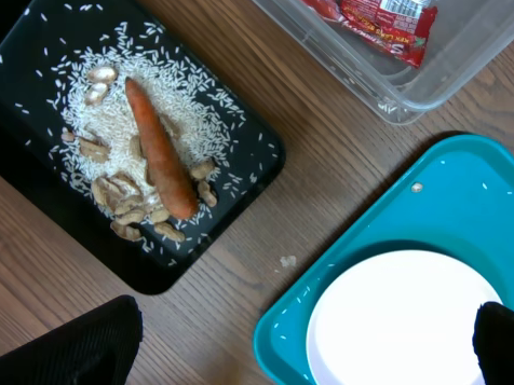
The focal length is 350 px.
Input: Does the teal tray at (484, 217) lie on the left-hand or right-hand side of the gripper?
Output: right
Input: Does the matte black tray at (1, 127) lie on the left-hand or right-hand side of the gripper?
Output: left
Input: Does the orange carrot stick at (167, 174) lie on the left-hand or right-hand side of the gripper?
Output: left
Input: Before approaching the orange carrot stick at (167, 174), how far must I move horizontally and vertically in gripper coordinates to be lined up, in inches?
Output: left by 5in, down by 2in
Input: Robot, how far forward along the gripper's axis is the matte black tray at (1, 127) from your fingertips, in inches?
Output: 10in
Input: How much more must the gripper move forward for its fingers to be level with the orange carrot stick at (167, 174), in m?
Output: 0.20m
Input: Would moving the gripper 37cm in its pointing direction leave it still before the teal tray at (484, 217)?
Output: no
